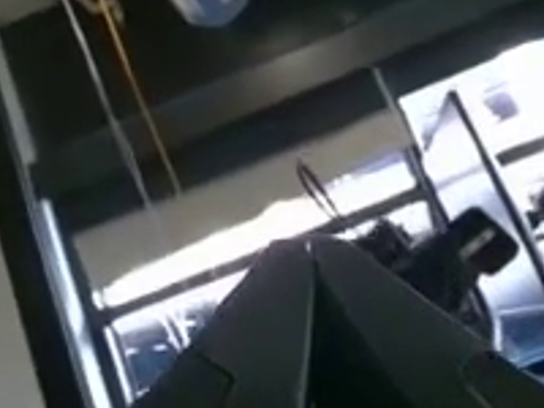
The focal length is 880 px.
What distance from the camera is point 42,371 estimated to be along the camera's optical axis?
824 millimetres

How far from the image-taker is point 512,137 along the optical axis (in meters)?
3.82

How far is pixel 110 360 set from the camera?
13.215 feet

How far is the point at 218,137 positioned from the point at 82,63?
0.75 m

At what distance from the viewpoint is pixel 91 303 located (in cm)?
409.9

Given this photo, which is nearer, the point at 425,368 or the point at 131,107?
the point at 425,368

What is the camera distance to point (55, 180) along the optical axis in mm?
4138

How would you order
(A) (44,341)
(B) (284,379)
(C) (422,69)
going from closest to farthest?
(B) (284,379) → (A) (44,341) → (C) (422,69)

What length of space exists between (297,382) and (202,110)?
395.6 cm

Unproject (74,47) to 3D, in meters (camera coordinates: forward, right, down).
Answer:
(4.155, -0.954, -0.755)

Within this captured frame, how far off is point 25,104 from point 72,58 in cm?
31.7

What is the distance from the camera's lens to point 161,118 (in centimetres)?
403.0

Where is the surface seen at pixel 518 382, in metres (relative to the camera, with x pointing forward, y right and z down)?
(0.071, 0.019, 0.014)

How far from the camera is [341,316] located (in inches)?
3.38

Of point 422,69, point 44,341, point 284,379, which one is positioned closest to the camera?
point 284,379

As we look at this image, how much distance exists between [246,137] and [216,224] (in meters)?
0.42

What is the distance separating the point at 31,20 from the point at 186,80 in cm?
87.6

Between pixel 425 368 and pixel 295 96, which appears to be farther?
pixel 295 96

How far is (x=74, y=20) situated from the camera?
4064mm

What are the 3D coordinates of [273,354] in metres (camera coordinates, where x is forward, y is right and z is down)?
(0.074, 0.000, 0.012)

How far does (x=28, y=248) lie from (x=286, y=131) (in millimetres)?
3220

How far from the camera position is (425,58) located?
155.21 inches
